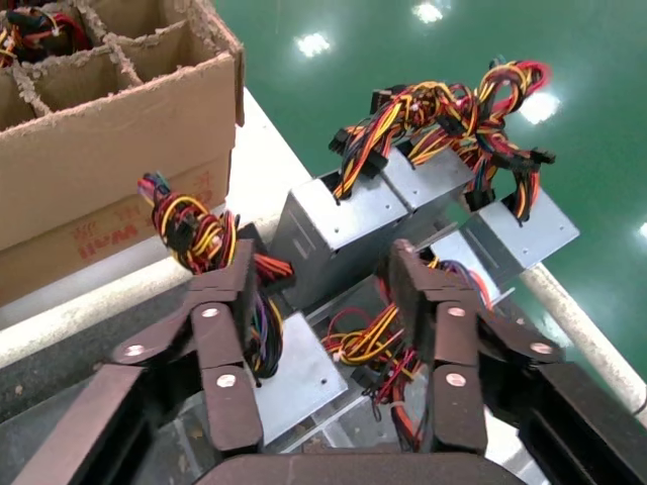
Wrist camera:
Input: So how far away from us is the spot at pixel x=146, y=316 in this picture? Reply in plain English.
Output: The camera is separated from the spot at pixel x=146, y=316 by 1.3 feet.
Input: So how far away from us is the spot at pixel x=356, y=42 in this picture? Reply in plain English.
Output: The camera is separated from the spot at pixel x=356, y=42 by 6.7 feet.
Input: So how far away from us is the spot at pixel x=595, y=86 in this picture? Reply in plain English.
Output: The camera is separated from the spot at pixel x=595, y=86 by 7.2 feet.
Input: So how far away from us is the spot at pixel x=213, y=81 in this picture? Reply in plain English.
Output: The camera is separated from the spot at pixel x=213, y=81 by 1.4 feet.
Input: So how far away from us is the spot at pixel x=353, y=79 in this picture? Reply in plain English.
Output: The camera is separated from the spot at pixel x=353, y=79 by 6.4 feet.
